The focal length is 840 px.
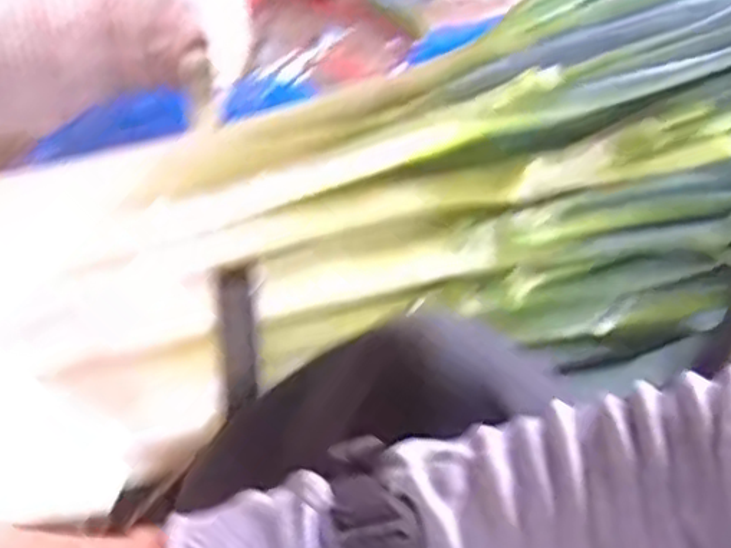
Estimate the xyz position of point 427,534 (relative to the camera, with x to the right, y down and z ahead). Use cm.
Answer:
(2.2, 8.8, 29.3)

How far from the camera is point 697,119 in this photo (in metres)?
0.545

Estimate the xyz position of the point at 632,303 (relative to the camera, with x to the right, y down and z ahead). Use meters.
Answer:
(0.179, 0.020, 0.557)

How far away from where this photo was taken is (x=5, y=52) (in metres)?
1.222

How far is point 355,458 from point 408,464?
2.2 cm

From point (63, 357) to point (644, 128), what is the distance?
16.35 inches

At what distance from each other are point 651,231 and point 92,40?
0.935m

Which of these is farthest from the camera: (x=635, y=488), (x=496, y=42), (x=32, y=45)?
(x=32, y=45)

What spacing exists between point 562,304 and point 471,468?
10.41 inches

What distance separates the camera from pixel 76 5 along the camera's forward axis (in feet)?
3.857

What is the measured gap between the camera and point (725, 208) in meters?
0.527

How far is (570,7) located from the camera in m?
0.716

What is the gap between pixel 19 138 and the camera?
49.14 inches

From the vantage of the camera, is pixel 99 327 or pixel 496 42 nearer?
pixel 99 327

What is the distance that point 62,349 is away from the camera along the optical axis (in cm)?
57.5

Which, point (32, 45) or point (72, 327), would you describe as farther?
point (32, 45)

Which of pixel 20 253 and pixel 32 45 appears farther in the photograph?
pixel 32 45

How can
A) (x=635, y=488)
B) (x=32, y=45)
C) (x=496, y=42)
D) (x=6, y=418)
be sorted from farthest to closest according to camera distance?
(x=32, y=45)
(x=496, y=42)
(x=6, y=418)
(x=635, y=488)

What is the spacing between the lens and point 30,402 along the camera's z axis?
1.876 ft

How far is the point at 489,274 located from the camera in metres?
0.541

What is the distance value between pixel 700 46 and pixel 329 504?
0.447 meters

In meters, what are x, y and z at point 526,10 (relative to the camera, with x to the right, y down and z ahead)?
(0.139, -0.227, 0.705)

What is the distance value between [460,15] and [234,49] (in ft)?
1.826
